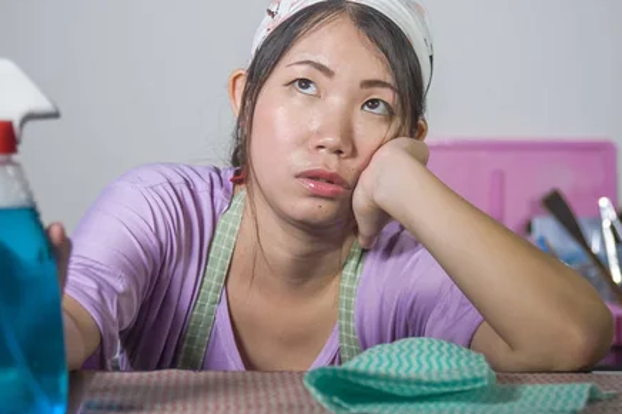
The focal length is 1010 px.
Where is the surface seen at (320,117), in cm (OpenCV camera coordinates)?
(1, -10, 109)

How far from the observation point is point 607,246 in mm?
2116

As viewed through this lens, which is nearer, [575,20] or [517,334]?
[517,334]

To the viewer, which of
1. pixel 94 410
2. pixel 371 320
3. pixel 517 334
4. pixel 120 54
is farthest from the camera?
pixel 120 54

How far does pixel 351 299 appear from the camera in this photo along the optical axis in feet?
3.96

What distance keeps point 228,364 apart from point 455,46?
1.31 metres

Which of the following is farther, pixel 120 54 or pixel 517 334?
pixel 120 54

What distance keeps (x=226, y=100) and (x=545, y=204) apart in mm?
712

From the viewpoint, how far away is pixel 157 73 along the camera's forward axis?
2195 mm

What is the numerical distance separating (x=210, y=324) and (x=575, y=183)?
51.9 inches

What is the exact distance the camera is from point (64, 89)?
216 cm

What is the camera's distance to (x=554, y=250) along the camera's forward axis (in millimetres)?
2084

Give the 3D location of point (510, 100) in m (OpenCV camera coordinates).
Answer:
(0.45, -0.24, 2.29)

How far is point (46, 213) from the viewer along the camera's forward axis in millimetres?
2167

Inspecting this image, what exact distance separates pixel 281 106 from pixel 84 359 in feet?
1.21

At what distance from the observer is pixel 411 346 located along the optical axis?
78 centimetres

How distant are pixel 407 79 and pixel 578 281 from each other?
0.29 meters

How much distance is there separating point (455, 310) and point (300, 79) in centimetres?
31

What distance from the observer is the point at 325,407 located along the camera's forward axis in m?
0.72

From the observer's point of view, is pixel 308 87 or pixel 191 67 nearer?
pixel 308 87

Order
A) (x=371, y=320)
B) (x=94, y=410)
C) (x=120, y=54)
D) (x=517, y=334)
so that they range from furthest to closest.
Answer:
(x=120, y=54) → (x=371, y=320) → (x=517, y=334) → (x=94, y=410)

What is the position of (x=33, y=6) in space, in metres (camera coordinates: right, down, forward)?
(-0.59, -0.43, 2.14)

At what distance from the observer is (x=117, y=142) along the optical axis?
2183 mm
